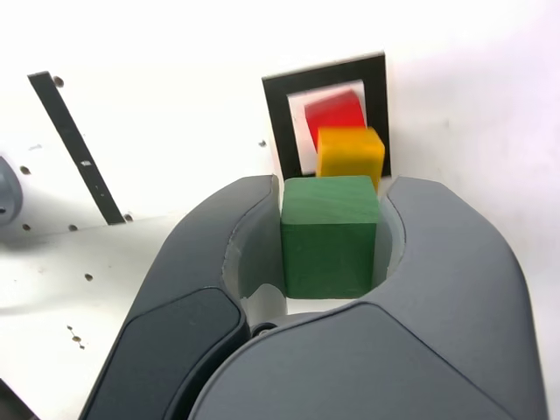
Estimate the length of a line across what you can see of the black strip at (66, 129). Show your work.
Physical span ~ 14.8 cm
Edge pixels: (38, 74), (115, 223)
Span in the image = sqrt((115 - 38)**2 + (223 - 74)**2) = 168 px
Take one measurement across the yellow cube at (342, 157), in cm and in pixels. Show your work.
Physical span ~ 4.0 cm
Edge pixels: (319, 156), (382, 160)
Span in the image = sqrt((382 - 319)**2 + (160 - 156)**2) = 63 px
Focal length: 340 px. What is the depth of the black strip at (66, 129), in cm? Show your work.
Distance from the camera = focal length * physical span / span in the image = 340 * 14.8 / 168 = 30.0 cm
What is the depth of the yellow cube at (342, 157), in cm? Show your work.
Distance from the camera = focal length * physical span / span in the image = 340 * 4.0 / 63 = 21.6 cm
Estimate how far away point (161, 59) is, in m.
0.271
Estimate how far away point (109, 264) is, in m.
0.379
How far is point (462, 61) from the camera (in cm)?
26.1
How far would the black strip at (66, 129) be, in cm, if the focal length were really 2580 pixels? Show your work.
Distance from the camera = focal length * physical span / span in the image = 2580 * 14.8 / 168 = 227.3 cm
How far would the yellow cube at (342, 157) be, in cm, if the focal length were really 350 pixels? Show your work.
Distance from the camera = focal length * physical span / span in the image = 350 * 4.0 / 63 = 22.2 cm
